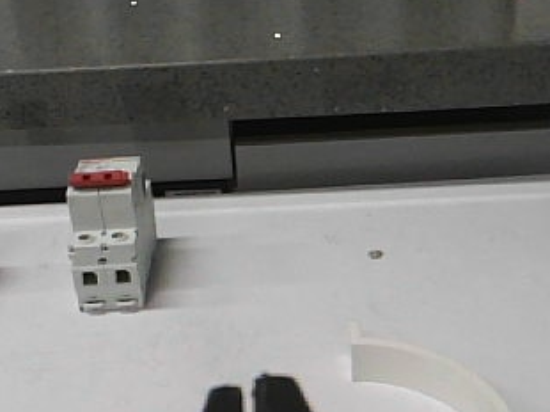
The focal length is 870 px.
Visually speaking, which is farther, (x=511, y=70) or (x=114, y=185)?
(x=511, y=70)

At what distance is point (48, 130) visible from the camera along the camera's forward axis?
55.8 cm

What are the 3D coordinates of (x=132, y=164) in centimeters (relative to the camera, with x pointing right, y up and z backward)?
(-7.9, 2.3, -48.1)

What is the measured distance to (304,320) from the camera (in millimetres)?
456

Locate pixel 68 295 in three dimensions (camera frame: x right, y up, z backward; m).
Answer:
(-0.116, -0.050, -0.487)

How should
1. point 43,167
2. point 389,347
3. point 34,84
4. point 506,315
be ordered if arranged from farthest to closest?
point 43,167, point 34,84, point 506,315, point 389,347

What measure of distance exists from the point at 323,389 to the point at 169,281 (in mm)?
128

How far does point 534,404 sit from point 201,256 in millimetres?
211

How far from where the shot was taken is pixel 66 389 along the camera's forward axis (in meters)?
0.414

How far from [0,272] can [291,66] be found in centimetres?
21.5

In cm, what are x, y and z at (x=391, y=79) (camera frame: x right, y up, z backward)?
(7.2, 7.9, -54.6)

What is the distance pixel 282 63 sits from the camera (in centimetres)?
53.9

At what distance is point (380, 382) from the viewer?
0.409 meters

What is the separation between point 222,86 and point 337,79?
0.072 m

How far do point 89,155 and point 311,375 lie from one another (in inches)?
9.25

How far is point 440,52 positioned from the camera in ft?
1.767

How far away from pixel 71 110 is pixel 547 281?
301 millimetres

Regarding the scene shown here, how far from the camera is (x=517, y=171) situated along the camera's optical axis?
590mm

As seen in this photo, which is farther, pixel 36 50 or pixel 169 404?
pixel 36 50

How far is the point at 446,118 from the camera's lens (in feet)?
1.914

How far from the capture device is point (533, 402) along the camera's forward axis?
1.288 ft

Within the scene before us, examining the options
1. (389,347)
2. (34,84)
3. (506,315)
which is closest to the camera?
(389,347)

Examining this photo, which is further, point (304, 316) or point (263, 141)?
point (263, 141)
